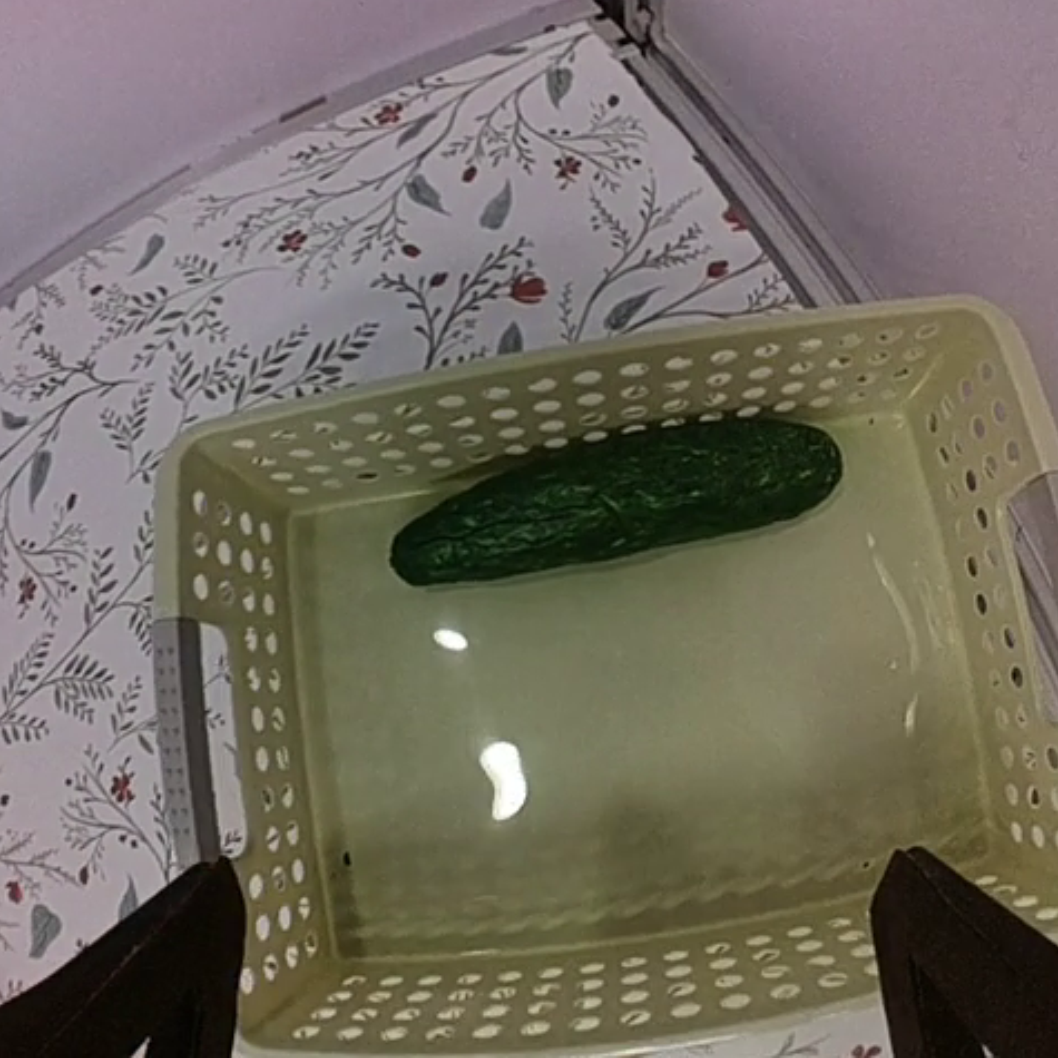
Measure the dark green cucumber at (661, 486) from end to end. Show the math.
Actual size: about 16.9 cm
Opposite edges: (393, 543), (838, 450)
Size in pixels = sqrt((838 - 393)^2 + (543 - 450)^2) = 455 px
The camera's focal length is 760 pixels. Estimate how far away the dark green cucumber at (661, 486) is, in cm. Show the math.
Distance = focal length * actual size / size in pixels = 760 * 16.9 / 455 = 28.2 cm
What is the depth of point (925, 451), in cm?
28.2
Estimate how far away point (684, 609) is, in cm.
28.5
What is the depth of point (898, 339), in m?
0.243
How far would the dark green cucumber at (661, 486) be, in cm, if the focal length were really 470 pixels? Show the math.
Distance = focal length * actual size / size in pixels = 470 * 16.9 / 455 = 17.5 cm
